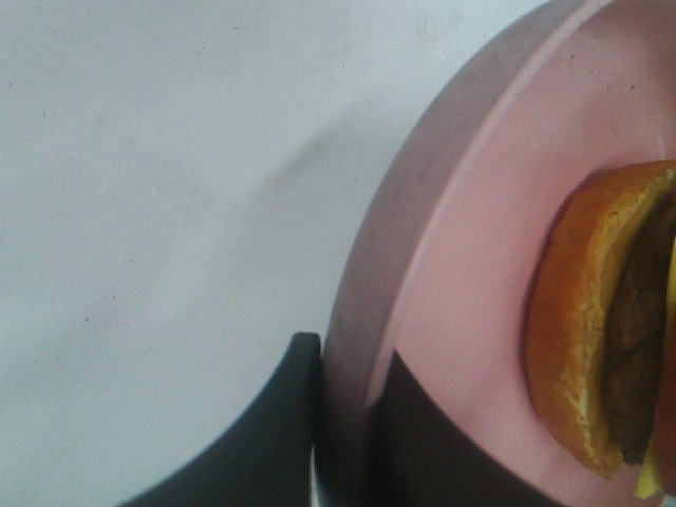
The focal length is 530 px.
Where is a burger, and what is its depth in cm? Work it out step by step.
Location: (596, 327)
Opposite edges: (588, 468), (611, 170)
Size in pixels = √((611 - 588)² + (468 - 170)²) = 299 px
Physical size ≈ 8.3 cm
Distance from the camera = focal length · physical size / size in pixels = 530 · 8.3 / 299 = 14.7 cm
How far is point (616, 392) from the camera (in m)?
0.141
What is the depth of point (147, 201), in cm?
21.5
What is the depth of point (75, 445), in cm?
20.7
